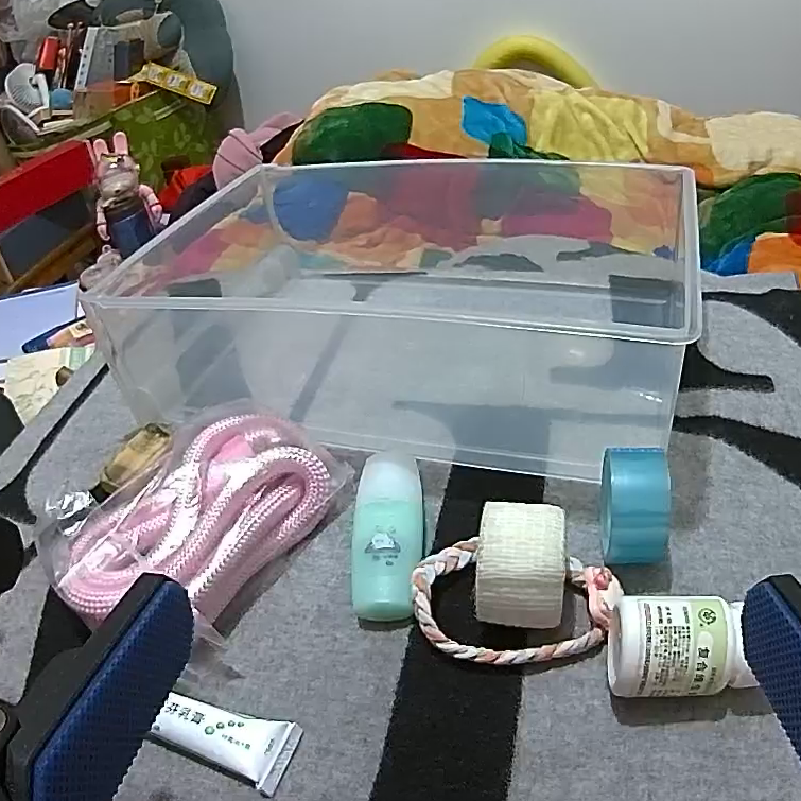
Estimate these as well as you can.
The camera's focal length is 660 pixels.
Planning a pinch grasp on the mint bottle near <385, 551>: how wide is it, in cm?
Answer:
I'd put it at 2.6 centimetres.
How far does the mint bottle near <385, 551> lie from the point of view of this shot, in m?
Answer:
Its depth is about 0.214 metres.
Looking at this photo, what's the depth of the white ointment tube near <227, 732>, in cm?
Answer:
About 16.7 centimetres.
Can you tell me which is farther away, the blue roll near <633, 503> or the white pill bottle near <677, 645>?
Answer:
Looks like the blue roll.
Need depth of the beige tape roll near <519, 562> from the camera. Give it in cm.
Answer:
It's about 17.8 centimetres away.
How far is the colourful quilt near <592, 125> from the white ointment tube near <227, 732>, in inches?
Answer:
~34.3 inches
